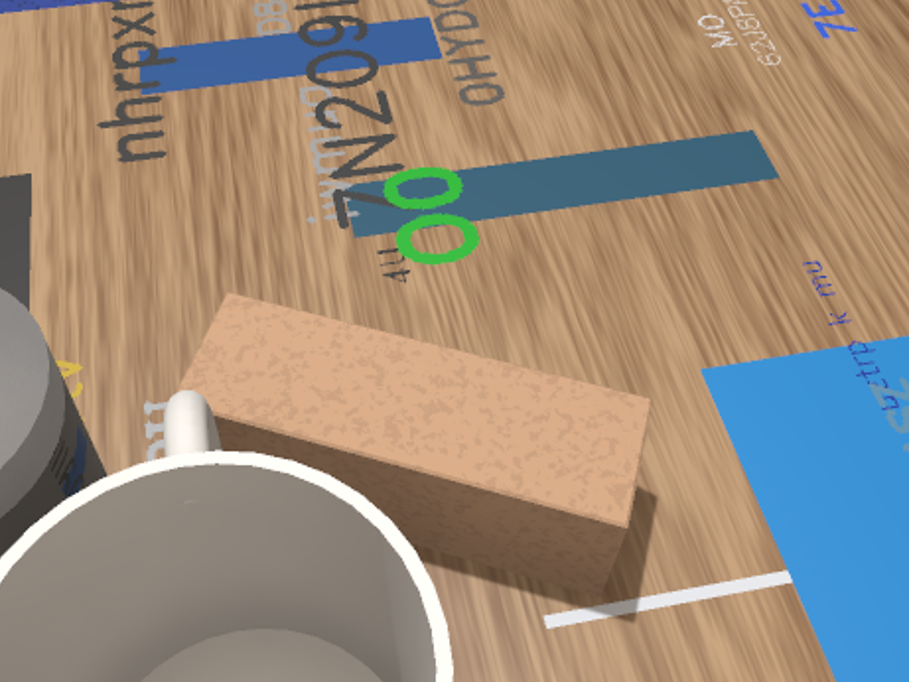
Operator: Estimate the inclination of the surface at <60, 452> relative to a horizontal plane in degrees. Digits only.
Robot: 89
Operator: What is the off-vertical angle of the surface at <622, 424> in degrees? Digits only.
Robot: 90
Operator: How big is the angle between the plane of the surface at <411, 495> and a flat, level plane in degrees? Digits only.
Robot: 90
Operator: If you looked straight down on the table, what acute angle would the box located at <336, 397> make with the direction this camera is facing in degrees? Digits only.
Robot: 78
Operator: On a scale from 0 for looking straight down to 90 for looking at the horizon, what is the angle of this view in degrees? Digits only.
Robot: 36
